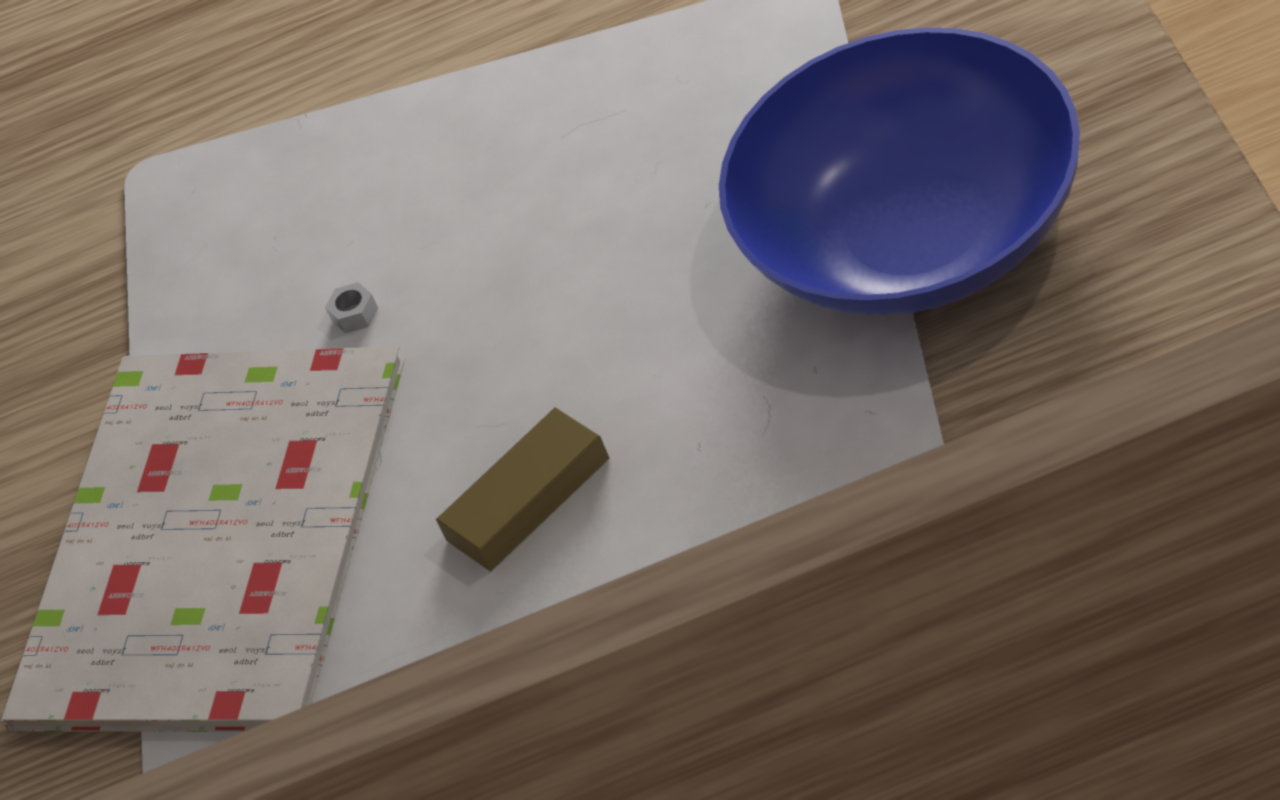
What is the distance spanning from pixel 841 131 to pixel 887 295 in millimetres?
132

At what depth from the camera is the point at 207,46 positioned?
173.0 centimetres

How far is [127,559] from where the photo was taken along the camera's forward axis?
151.0 cm

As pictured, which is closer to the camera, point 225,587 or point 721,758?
point 721,758

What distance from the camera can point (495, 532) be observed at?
4.779 ft

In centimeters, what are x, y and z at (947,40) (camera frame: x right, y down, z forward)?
(13.5, -15.8, 153.8)

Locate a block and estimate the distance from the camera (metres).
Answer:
(522, 488), 1.468 metres

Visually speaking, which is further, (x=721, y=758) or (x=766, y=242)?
(x=766, y=242)

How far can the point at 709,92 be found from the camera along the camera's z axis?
5.295 feet

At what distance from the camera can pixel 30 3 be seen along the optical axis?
178.7 cm

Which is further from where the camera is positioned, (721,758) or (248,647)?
(248,647)

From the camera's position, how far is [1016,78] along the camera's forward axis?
5.003 feet

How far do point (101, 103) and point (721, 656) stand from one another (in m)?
0.967

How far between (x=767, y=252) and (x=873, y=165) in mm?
75

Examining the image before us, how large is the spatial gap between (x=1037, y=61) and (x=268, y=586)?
40.0 cm

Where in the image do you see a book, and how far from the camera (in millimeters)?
[207,542], 1505 millimeters

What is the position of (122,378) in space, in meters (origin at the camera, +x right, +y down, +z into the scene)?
(-0.234, -0.010, 1.581)

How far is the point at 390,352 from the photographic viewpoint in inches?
60.96

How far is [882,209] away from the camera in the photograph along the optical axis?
1533 millimetres
